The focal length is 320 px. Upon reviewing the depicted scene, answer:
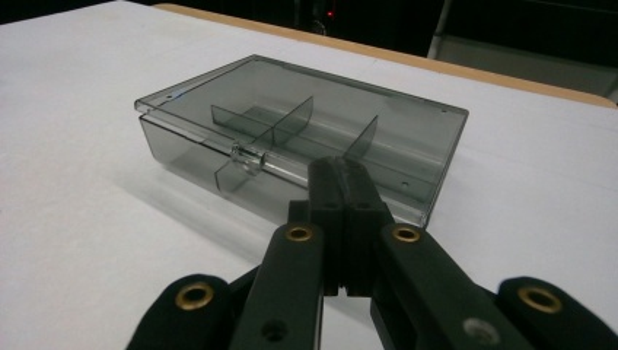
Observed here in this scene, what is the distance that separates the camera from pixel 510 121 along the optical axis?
1.007 feet

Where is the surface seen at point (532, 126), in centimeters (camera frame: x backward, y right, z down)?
(-30.3, 21.6, -4.7)

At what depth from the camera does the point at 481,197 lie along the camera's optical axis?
0.224 metres

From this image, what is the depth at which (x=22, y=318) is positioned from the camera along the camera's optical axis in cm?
14.7

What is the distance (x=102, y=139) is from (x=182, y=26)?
0.311m

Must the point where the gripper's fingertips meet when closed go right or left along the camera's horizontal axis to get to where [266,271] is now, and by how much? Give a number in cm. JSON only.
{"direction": "left", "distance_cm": 1.7}

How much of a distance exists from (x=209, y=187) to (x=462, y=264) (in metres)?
0.163

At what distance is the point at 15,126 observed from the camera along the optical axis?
268mm

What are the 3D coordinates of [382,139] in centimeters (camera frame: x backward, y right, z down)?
(-25.0, 5.8, -2.8)

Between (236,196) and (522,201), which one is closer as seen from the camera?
(236,196)

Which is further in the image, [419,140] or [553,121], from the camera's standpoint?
[553,121]

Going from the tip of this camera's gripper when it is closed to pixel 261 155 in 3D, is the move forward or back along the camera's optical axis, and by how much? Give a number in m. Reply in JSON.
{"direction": "forward", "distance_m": 0.047}

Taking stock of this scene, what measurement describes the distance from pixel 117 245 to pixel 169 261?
0.112 ft

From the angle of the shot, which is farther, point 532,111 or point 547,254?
point 532,111

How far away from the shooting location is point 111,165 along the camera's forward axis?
232 millimetres

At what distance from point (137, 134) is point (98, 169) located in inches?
1.87

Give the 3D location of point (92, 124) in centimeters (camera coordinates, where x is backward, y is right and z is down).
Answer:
(-27.3, -18.7, -4.3)

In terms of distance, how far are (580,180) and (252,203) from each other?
0.251 m

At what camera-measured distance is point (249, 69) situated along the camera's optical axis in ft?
0.905

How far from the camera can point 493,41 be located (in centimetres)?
140.6

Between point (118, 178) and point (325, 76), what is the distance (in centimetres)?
17.0

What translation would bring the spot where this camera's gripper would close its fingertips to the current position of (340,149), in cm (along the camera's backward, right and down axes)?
(-14.3, 1.7, -2.7)

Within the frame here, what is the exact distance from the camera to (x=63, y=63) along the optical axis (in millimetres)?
370

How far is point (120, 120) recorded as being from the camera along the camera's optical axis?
0.918 ft

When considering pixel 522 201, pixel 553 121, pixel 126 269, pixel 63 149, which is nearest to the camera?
pixel 126 269

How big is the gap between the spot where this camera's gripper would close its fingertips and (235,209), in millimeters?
109

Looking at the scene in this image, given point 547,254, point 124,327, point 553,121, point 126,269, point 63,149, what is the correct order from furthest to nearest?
point 553,121, point 63,149, point 547,254, point 126,269, point 124,327
